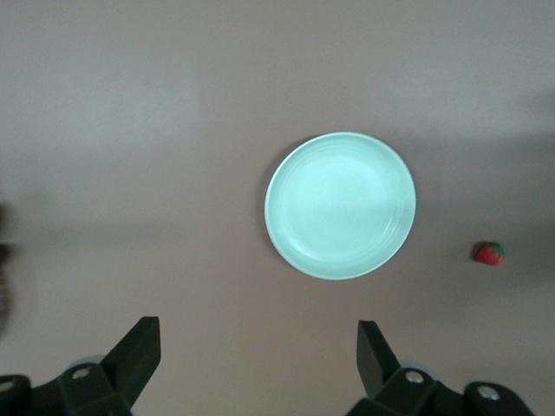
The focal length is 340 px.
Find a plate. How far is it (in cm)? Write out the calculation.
Location: (340, 207)
Edges: (264, 206), (414, 206)
Span in the image = 414 − 264 = 150 px
Physical span ≈ 19.8 cm
Distance from the camera = focal length × physical span ÷ span in the image = 340 × 19.8 ÷ 150 = 44.9 cm
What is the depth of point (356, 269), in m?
0.47
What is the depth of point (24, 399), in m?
0.10
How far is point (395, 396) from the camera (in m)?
0.09
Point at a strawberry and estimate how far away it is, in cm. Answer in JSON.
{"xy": [490, 253], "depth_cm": 46.6}
